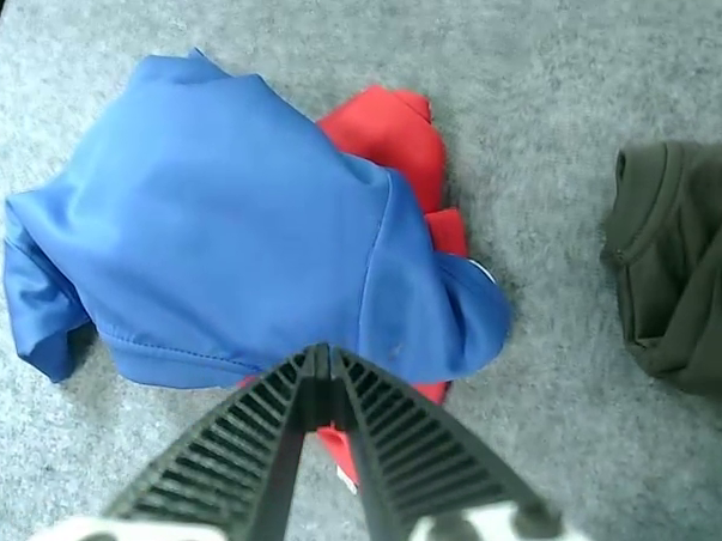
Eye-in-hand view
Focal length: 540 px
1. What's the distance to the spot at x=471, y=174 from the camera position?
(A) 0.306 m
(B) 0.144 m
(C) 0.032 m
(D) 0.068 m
A
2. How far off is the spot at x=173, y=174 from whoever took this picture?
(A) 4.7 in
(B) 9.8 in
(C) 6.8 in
B
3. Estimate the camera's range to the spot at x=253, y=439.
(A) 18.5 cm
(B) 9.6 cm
B
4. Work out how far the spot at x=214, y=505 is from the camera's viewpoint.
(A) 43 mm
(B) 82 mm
B
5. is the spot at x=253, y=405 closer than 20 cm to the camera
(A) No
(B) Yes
B
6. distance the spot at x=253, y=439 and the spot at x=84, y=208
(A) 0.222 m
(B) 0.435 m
A
